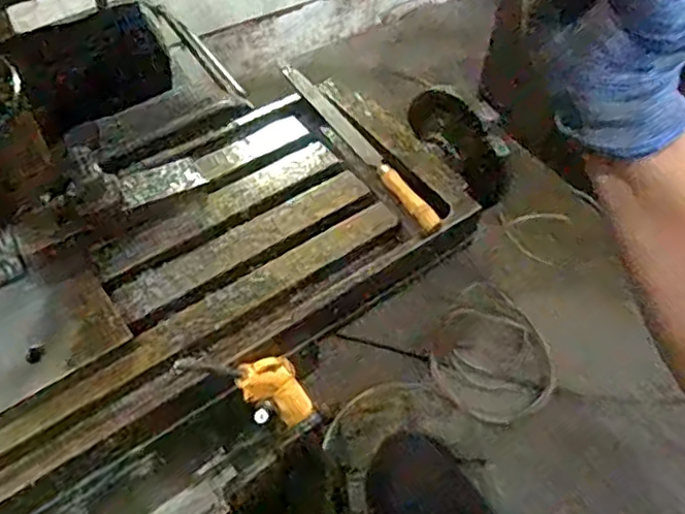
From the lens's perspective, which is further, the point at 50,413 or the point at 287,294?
the point at 287,294

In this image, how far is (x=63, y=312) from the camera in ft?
1.719

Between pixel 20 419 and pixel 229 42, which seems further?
pixel 229 42

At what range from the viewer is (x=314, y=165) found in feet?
2.176

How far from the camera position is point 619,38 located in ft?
0.807

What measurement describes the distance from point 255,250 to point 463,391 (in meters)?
1.061

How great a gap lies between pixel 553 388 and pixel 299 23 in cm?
130.8

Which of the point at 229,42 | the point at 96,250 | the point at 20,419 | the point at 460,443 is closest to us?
the point at 20,419

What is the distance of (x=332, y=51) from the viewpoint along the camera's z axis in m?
2.214

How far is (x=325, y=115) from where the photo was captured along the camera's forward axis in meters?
0.702

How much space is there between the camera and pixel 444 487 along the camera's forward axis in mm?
730

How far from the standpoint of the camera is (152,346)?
524 millimetres

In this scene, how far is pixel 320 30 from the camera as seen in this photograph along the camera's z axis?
6.977 feet

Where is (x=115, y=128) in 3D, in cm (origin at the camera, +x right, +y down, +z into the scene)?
(-22.0, -12.5, 63.1)

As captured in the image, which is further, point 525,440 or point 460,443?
point 525,440

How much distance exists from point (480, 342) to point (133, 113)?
3.620ft

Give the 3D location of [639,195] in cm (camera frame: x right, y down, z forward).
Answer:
(13.9, -3.0, 31.4)

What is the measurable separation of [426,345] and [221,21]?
108.6 centimetres

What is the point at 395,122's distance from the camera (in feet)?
2.335

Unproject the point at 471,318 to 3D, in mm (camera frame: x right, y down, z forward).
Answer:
(297, 135, 1568)

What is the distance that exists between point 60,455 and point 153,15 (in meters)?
0.486

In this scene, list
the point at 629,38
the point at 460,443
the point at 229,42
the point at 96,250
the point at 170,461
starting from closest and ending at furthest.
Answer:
1. the point at 629,38
2. the point at 96,250
3. the point at 170,461
4. the point at 460,443
5. the point at 229,42

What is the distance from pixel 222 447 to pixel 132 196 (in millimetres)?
249
